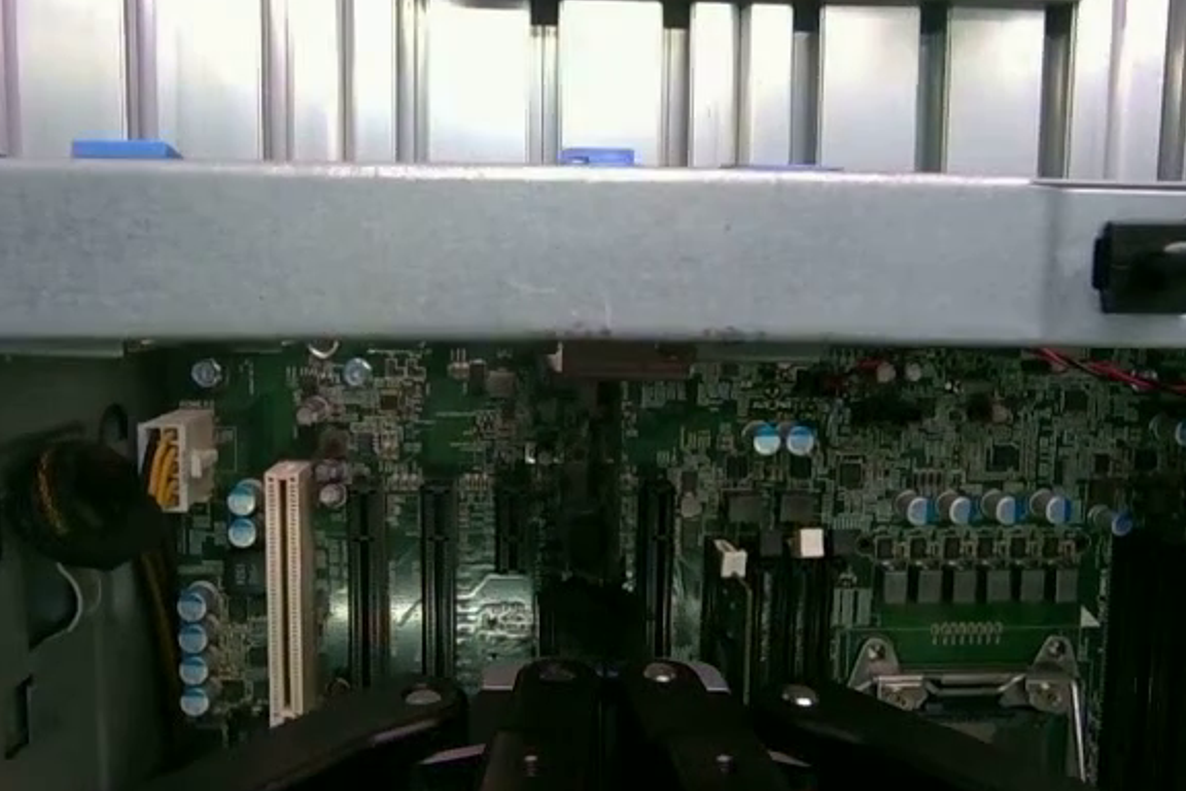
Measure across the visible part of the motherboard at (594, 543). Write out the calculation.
True span ≈ 27.4 cm
Edge pixels: (177, 526), (1109, 566)
Apparent span = √((1109 - 177)² + (566 - 526)²) = 933 px
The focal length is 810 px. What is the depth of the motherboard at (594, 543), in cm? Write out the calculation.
Distance from the camera = focal length × true span / apparent span = 810 × 27.4 / 933 = 23.8 cm
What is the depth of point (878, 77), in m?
0.247
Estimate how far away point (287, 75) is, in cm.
23.9
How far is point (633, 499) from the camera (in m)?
0.233
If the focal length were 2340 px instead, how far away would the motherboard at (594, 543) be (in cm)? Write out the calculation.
Distance from the camera = focal length × true span / apparent span = 2340 × 27.4 / 933 = 68.7 cm
